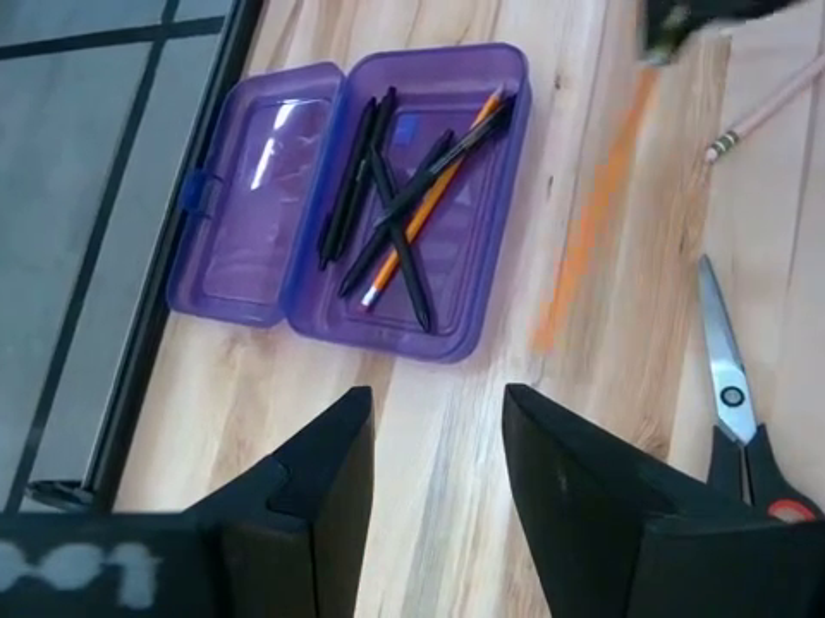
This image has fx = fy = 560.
### Need depth of the orange pencil at [488, 109] from the camera.
Approx. 38.7 cm.

### How far are the fingers' ends from the scissor blade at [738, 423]?
Approx. 24.9 cm.

### Robot self-check: advance 60 cm in gripper direction; still short of the box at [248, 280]? Reply YES or NO.
NO.

### The scissors at [745, 474] vs the pale wooden pencil at [729, 139], closer to tool tip?
The scissors.

### In this picture, the orange pencil at [488, 109] is left of the gripper or right?
Right.

### Along the gripper frame's vertical axis, how far is the orange pencil at [488, 109] from where the gripper points?
Up: 5.8 cm.

